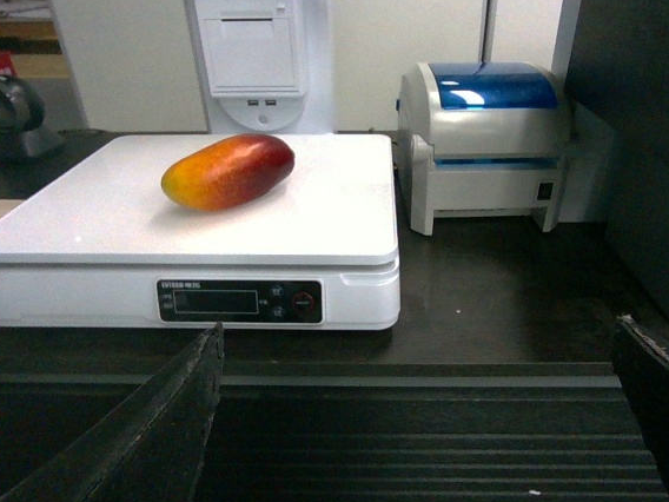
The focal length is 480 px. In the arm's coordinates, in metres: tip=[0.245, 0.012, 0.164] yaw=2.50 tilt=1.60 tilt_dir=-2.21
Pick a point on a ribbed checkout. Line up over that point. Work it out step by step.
Ribbed checkout: at (418, 436)
Where the gripper would land: below the picture
Gap right in the picture ≈ 0.033 m
Gap up in the picture ≈ 0.205 m
Picture right, in the arm's axes = (cos(yaw), sin(yaw)) = (cos(2.50), sin(2.50)) = (-0.801, 0.598)
Picture up, in the arm's axes = (-sin(yaw), cos(yaw)) = (-0.598, -0.801)
Move = gap right × picture right + gap up × picture up = 0.033 × (-0.801, 0.598) + 0.205 × (-0.598, -0.801) = (-0.149, -0.144) m
Goal = tip + move = (0.245, 0.012) + (-0.149, -0.144) = (0.096, -0.132) m
Length of the move = √((-0.149)² + (-0.144)²) = 0.207 m
Lined up to begin with (within 0.02 m)? 0.207 ≥ 0.02, so no
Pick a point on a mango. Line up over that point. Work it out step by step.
Mango: at (227, 170)
Where the gripper would land: below the picture
Gap right in the picture ≈ -0.132 m
Gap up in the picture ≈ 0.299 m
Picture right, in the arm's axes = (cos(yaw), sin(yaw)) = (cos(2.50), sin(2.50)) = (-0.801, 0.598)
Picture up, in the arm's axes = (-sin(yaw), cos(yaw)) = (-0.598, -0.801)
Move = gap right × picture right + gap up × picture up = -0.132 × (-0.801, 0.598) + 0.299 × (-0.598, -0.801) = (-0.073, -0.318) m
Goal = tip + move = (0.245, 0.012) + (-0.073, -0.318) = (0.172, -0.306) m
Length of the move = √((-0.073)² + (-0.318)²) = 0.326 m
Lined up to begin with (within 0.02 m)? 0.326 ≥ 0.02, so no
